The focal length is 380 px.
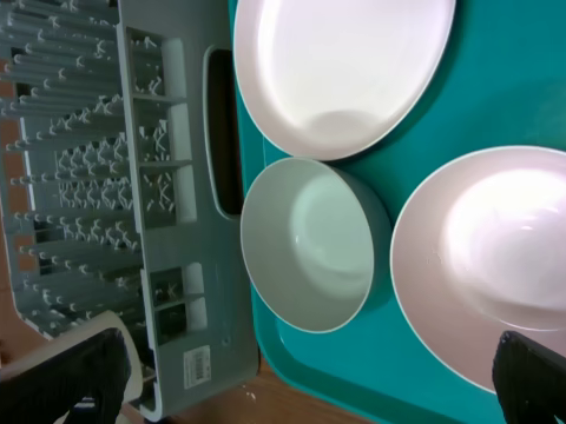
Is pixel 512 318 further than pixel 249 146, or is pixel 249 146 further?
pixel 249 146

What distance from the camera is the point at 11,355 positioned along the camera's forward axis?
784 millimetres

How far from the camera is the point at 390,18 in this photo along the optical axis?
238 mm

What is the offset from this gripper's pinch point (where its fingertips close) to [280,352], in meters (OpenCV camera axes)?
(-0.008, 0.092, 0.251)

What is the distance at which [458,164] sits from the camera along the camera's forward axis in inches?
7.16

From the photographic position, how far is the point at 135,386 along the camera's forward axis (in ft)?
1.122

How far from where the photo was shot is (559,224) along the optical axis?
0.611 ft

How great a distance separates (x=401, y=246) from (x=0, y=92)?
27.42 inches

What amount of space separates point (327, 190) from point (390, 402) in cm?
16.3

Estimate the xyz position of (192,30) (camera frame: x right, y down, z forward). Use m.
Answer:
(-0.076, -0.154, 0.327)

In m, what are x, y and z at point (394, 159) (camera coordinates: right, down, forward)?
(0.075, -0.035, 0.252)

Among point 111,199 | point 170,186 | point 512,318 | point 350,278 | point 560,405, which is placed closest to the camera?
point 560,405

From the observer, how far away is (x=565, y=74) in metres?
0.181

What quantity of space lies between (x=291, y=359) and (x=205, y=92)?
0.811 ft

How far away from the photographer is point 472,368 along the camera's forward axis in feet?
0.627

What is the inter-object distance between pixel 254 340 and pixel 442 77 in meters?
0.287

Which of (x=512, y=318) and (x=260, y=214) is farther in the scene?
(x=260, y=214)

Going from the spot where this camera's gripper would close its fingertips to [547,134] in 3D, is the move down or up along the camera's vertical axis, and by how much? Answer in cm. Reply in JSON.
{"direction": "up", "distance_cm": 7.5}

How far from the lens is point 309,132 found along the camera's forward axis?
293mm

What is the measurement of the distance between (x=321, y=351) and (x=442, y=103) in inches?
8.51

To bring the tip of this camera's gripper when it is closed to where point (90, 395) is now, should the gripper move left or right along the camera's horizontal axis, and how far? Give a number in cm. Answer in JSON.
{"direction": "left", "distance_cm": 4.7}

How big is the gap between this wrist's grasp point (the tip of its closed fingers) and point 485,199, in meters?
0.159

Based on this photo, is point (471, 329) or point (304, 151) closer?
point (471, 329)

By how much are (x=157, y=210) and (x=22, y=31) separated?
1.523 ft

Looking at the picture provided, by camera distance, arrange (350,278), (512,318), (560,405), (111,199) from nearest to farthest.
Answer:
(560,405) < (512,318) < (350,278) < (111,199)

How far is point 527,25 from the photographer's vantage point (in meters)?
0.189

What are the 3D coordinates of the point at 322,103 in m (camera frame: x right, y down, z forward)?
(0.030, -0.081, 0.284)
